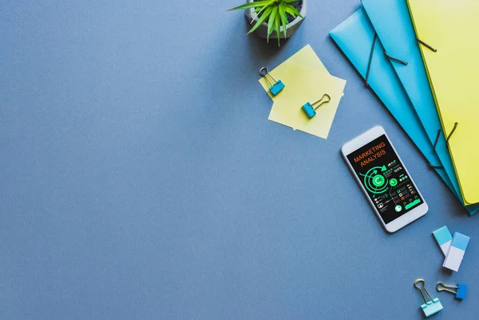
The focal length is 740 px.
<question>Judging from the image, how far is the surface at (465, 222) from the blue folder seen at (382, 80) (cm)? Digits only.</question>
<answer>22.3</answer>
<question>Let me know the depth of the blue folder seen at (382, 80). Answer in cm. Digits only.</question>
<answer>99.3</answer>
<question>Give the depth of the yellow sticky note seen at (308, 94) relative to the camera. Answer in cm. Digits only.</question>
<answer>99.7</answer>
